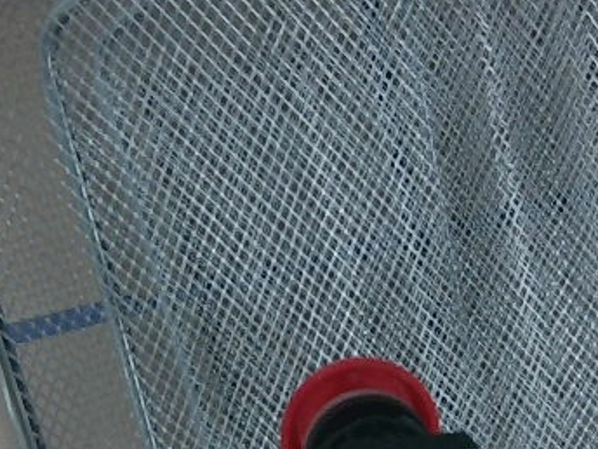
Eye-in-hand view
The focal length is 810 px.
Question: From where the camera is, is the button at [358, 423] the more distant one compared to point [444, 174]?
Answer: No

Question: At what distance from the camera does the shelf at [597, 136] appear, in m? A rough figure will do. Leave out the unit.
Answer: 0.35

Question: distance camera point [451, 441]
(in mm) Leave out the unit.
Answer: 165

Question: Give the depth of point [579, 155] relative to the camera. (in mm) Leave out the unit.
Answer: 345

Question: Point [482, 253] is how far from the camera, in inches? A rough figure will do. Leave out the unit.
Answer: 14

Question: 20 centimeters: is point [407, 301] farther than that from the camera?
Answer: Yes

